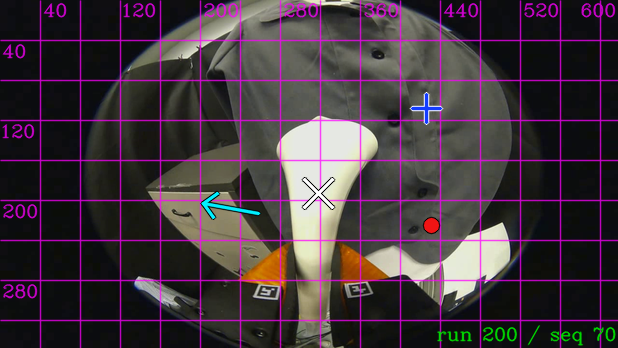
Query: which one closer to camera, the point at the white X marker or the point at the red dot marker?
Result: The point at the white X marker
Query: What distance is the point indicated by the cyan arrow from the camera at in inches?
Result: About 10.1 in
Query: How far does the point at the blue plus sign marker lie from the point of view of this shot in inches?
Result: About 4.8 in
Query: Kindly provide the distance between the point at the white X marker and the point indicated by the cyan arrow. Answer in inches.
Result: About 10.5 in
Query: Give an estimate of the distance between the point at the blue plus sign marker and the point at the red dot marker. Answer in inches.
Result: About 7.4 in
